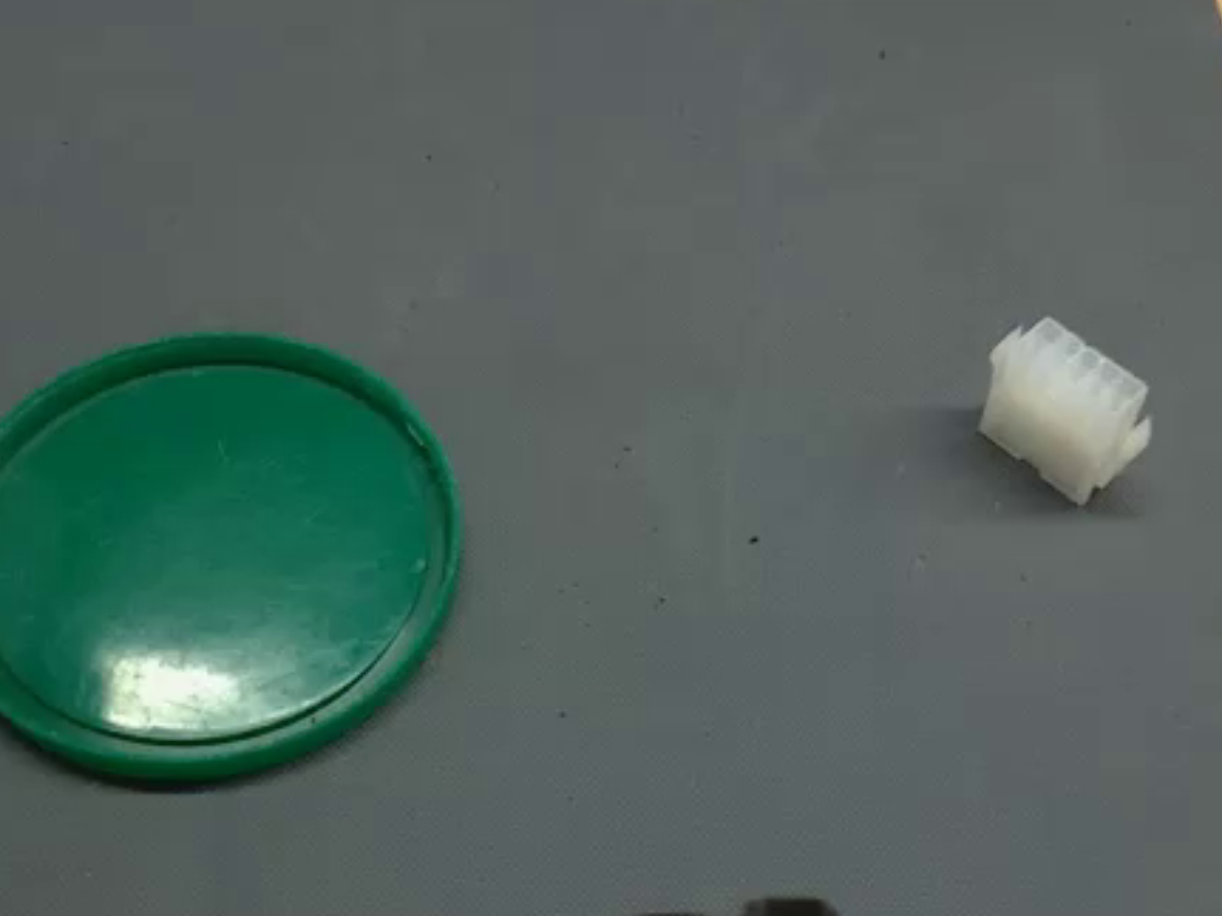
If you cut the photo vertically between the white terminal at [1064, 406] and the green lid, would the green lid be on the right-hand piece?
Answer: No.
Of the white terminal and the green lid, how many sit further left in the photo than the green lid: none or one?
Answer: None.
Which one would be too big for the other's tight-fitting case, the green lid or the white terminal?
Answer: The green lid.
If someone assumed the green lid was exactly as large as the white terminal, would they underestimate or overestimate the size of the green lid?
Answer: Underestimate.
